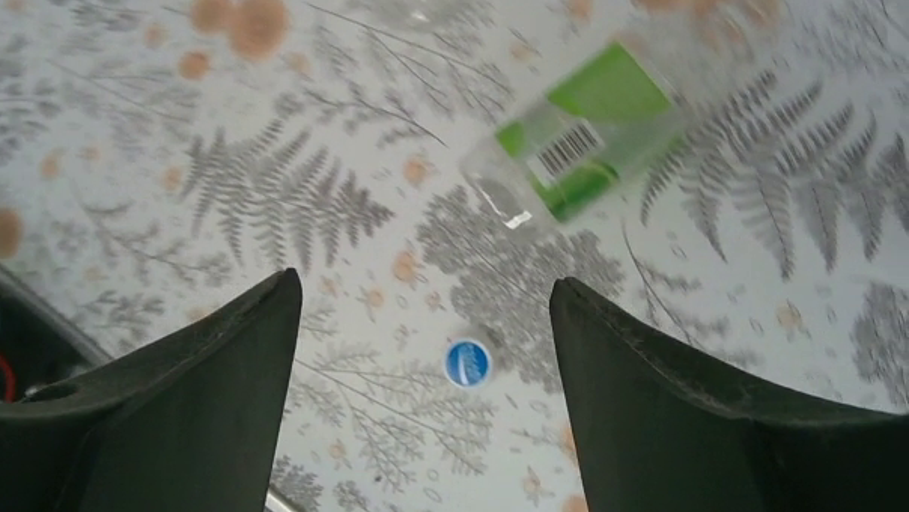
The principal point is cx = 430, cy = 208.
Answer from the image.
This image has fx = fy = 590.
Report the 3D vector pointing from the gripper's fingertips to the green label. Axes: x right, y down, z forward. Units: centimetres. 7.3, -4.9, 12.1
